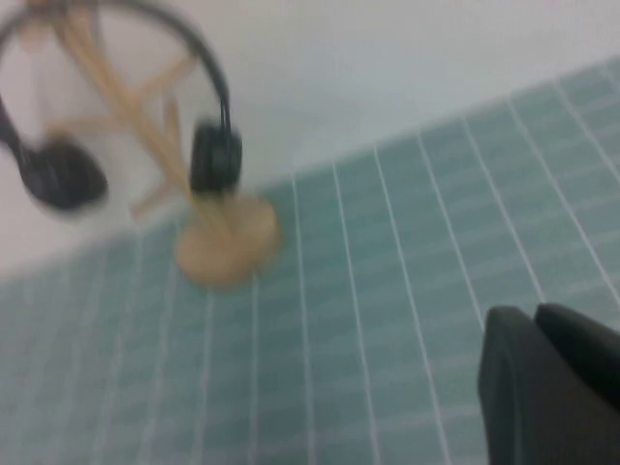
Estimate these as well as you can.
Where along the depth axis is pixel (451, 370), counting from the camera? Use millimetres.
About 360 mm
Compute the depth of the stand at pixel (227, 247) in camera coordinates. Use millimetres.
About 456 mm
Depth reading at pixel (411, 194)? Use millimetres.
About 446 mm
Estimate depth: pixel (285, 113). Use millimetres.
About 525 mm
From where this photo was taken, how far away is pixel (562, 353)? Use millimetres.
About 94 mm
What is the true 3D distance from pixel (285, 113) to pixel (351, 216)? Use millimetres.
About 133 mm
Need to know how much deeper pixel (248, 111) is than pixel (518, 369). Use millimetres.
About 435 mm
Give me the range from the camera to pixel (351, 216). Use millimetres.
About 448 mm
